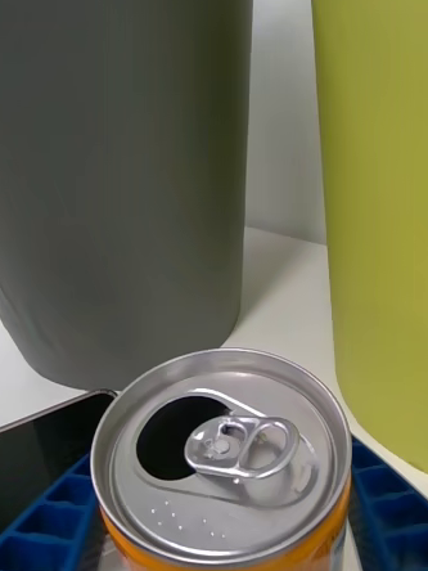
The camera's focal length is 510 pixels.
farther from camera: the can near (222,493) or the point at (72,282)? The point at (72,282).
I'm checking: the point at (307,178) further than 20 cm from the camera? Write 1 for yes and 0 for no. 1
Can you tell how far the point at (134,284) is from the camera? 25.3 cm.
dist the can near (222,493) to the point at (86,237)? 16.0 cm.
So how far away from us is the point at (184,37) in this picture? 19.8 cm.
